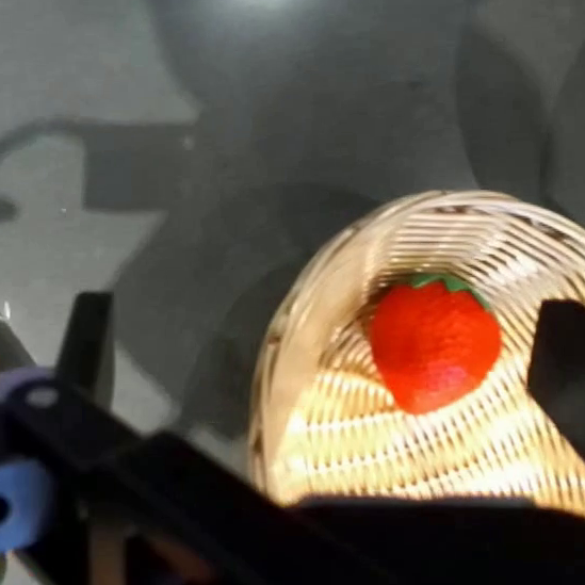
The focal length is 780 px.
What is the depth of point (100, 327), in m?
0.138
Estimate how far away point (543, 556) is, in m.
0.087
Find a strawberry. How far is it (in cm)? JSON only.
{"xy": [435, 327], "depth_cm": 26.6}
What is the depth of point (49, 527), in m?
0.117
